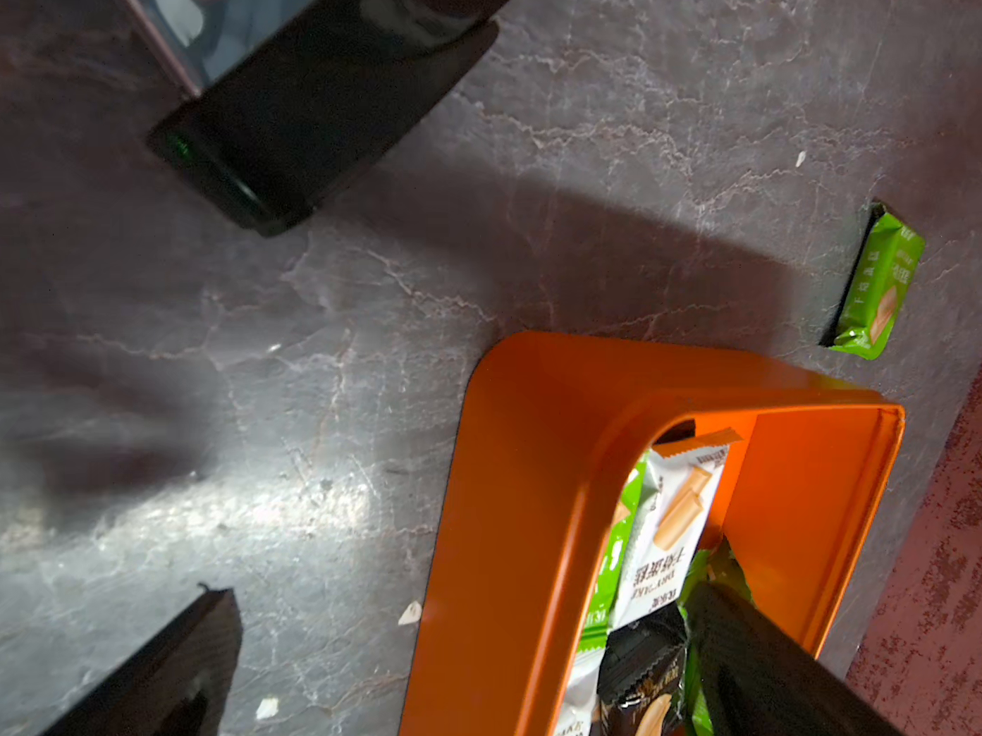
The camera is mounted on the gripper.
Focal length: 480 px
Prompt: From the wrist camera view, is the white packet at (684,469) on the gripper's left side? Reply YES or NO.
Response: NO.

Prompt: How far to the side of the end effector does the green packet at (891,251) lie (inches)? Reply in plain English.
Response: That's 9.1 inches right.

Prompt: To have my jaws aim straight at the green packet at (891,251), which way in my camera view: up or down? Reply in plain English.
Response: Nudge it up.

Prompt: Where along the depth axis is the white packet at (684,469), counting from the camera (inches)? Reply in plain English.
Response: The white packet at (684,469) sits about 6.4 inches away.

